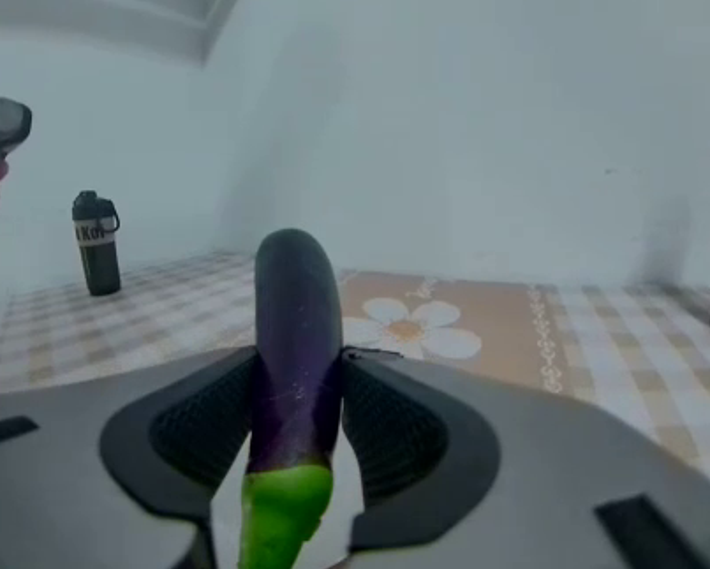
Prompt: Give me the range from the camera to the dark purple eggplant seen at x=298, y=353.
Response: 0.107m

Prompt: Between the surface at x=203, y=18 and the surface at x=474, y=268, what's the distance?
Response: 1.200m

Prompt: I'd like to know the distance between the surface at x=383, y=339 and the dark purple eggplant seen at x=298, y=353.
Response: 0.224m

Prompt: What's the z-distance of the surface at x=383, y=339 from the camera?
Response: 0.321m

Prompt: Tell me the distance from the camera to the surface at x=203, y=18.
Response: 0.559m

Prompt: I want to know how far the surface at x=474, y=268 is from the camera.
Response: 0.471m

